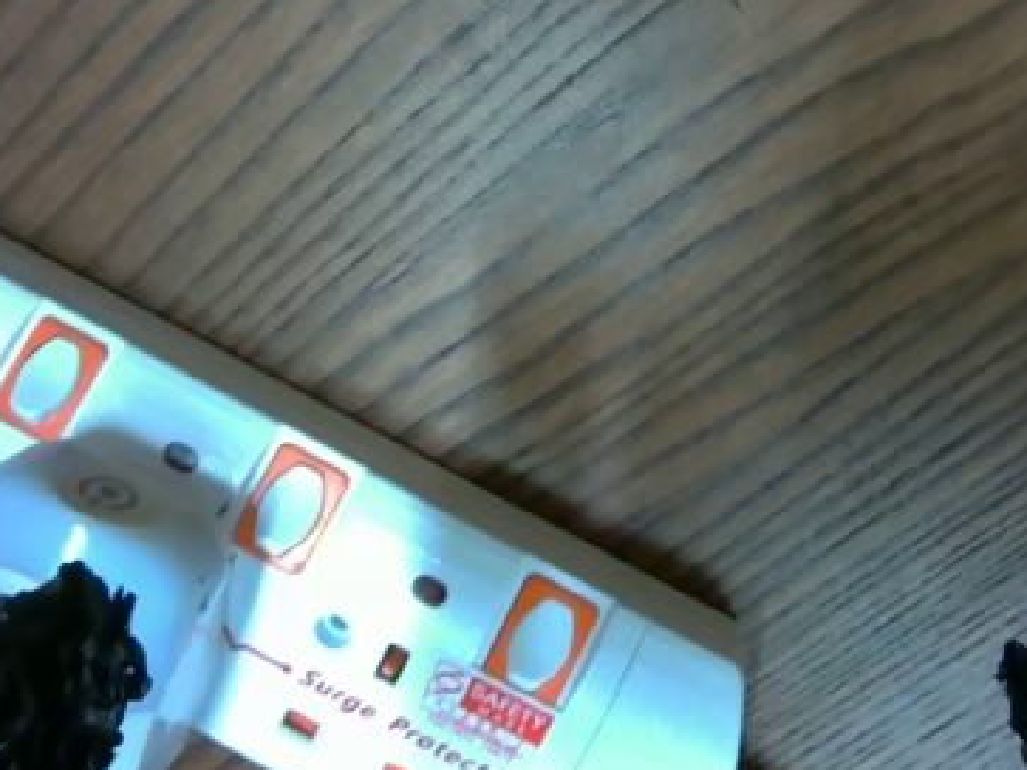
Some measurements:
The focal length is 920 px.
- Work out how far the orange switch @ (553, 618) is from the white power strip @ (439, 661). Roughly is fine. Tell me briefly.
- About 2 cm.
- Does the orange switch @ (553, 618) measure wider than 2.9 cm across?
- Nope.
